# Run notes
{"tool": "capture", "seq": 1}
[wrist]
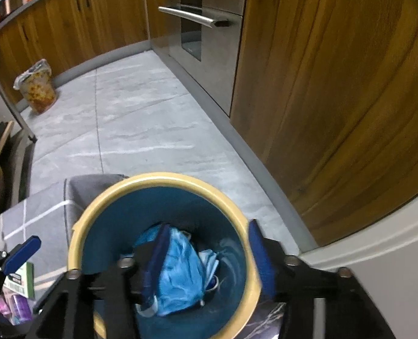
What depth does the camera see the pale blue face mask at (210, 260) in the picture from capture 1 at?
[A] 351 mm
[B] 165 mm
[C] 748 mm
A
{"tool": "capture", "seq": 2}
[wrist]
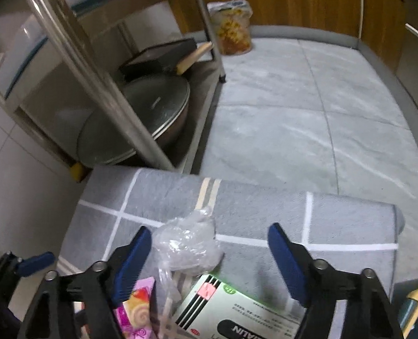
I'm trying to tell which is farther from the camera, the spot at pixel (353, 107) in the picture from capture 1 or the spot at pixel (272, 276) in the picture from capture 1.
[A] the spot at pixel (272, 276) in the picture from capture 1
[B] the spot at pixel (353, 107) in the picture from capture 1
B
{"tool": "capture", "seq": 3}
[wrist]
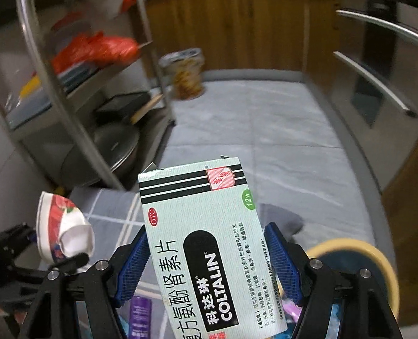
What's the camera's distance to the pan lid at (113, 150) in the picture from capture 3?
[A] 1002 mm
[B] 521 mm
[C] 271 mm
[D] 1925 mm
B
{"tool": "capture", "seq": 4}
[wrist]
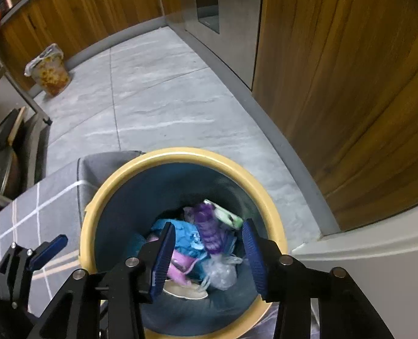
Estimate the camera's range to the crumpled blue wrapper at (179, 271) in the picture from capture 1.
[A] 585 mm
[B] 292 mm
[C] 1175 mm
B
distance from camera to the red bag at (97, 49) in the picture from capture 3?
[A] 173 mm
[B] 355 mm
B
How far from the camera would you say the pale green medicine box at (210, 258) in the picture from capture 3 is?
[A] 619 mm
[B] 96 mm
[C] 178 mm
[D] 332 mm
B
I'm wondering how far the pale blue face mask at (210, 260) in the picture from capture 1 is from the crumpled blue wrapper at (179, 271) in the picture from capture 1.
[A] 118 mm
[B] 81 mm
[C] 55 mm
B
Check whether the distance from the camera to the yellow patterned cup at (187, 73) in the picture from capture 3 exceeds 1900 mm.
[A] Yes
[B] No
B
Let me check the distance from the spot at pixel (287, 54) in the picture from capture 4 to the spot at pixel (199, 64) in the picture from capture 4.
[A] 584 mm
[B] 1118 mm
A
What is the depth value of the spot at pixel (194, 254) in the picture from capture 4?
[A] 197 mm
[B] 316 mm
B
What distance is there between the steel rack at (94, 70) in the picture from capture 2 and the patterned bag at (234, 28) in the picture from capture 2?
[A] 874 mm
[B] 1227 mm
A
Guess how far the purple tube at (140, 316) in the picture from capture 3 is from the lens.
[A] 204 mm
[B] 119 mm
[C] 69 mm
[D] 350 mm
A
